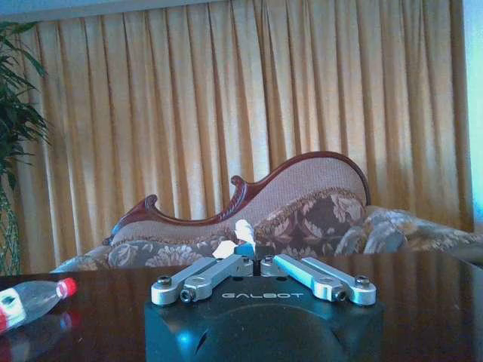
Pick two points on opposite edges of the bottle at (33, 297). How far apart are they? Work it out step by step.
Actual size ≈ 6.3 cm
Edge pixels: (27, 281), (41, 316)
Apparent size = √((41 − 27)² + (316 − 281)²) = 38 px
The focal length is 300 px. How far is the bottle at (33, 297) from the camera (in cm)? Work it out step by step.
Distance from the camera = focal length × actual size ÷ apparent size = 300 × 6.3 ÷ 38 = 49.7 cm
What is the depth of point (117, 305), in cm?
51.6
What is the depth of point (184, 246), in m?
1.673
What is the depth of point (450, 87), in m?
2.295
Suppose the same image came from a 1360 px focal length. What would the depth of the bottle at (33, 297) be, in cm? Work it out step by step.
Distance from the camera = focal length × actual size ÷ apparent size = 1360 × 6.3 ÷ 38 = 225.5 cm
